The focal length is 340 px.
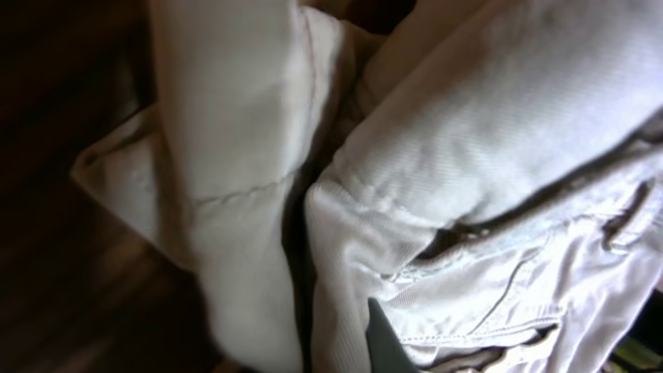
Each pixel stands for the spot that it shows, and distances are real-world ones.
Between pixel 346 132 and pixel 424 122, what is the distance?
0.020 m

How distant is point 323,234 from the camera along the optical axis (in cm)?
8.0

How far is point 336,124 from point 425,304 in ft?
0.216

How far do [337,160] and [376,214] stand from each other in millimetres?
17

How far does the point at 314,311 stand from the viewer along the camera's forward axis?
7.8 centimetres

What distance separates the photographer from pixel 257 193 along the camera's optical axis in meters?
0.075

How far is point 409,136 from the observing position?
80 millimetres

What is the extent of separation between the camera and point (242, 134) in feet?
0.233

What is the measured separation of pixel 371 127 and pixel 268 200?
30 mm

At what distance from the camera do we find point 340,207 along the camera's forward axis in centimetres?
8.2

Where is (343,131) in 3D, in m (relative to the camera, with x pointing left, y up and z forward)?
(-0.003, 0.015, 0.088)

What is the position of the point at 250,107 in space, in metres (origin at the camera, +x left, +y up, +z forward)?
(0.017, 0.017, 0.070)

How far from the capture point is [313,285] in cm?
8.4

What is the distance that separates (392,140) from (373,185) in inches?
0.47

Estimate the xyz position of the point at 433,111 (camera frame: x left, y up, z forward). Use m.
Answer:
(-0.024, 0.018, 0.079)

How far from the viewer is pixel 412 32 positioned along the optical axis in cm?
8.4

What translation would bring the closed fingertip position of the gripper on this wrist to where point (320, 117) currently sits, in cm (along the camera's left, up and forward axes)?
(0.2, 5.1, -1.2)

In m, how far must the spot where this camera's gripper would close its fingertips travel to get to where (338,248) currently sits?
0.024

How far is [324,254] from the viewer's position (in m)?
0.079

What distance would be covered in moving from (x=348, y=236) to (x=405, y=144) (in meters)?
0.026
